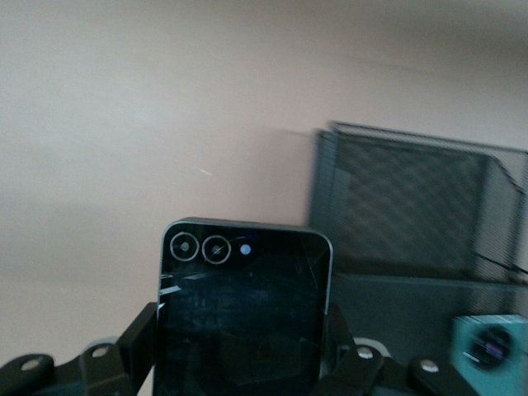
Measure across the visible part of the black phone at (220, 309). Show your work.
Actual size ~ 7.1 cm
Edge pixels: (158, 306), (325, 315)
Size in the image = sqrt((325 - 158)**2 + (315 - 306)**2) = 167 px
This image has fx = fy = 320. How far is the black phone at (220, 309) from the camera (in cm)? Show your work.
Depth = focal length * actual size / size in the image = 320 * 7.1 / 167 = 13.6 cm
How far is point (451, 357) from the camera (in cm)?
30.1
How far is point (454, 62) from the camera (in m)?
0.413
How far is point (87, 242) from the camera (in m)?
0.381
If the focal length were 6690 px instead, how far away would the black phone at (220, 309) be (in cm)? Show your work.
Depth = focal length * actual size / size in the image = 6690 * 7.1 / 167 = 284.4 cm
